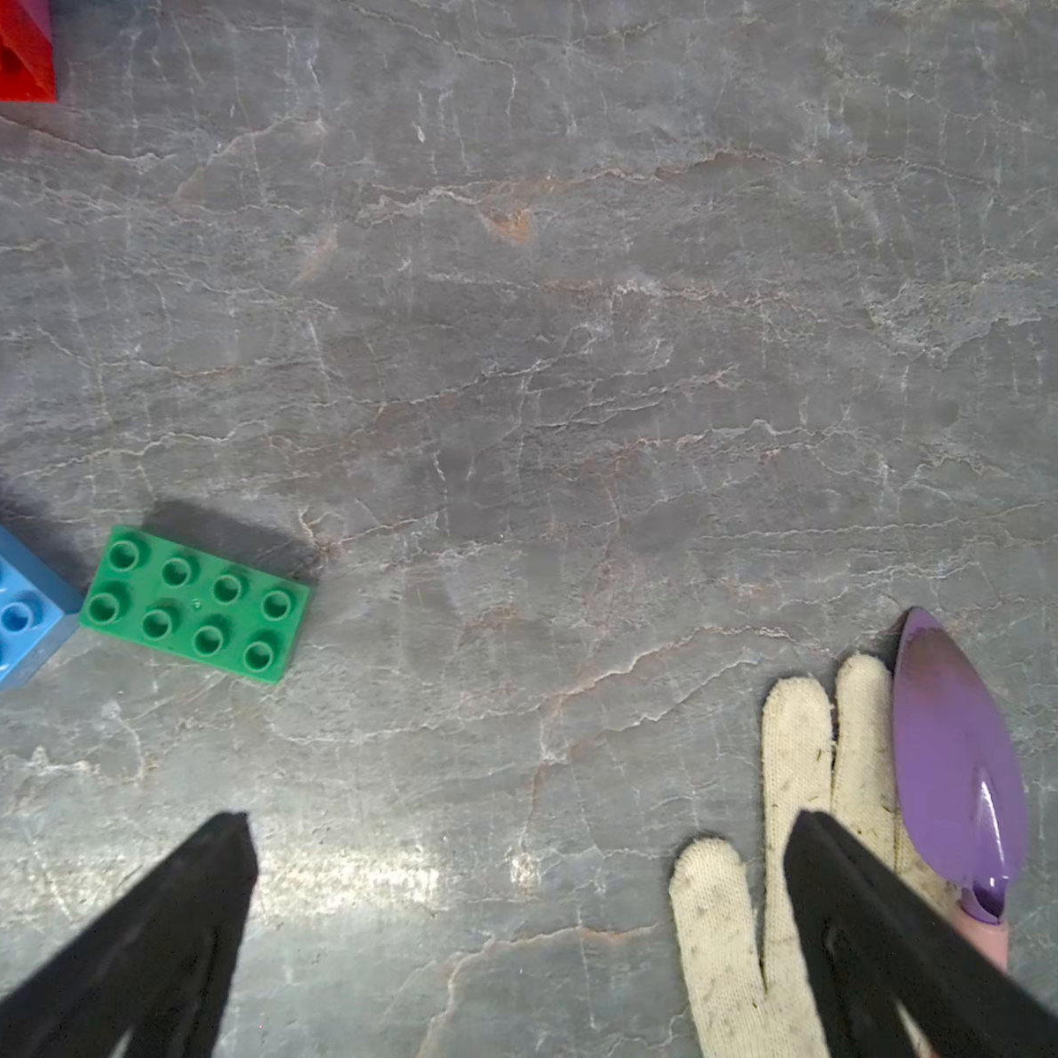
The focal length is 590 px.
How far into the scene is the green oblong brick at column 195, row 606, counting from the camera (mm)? 191mm
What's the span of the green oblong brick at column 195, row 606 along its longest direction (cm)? 6.5cm
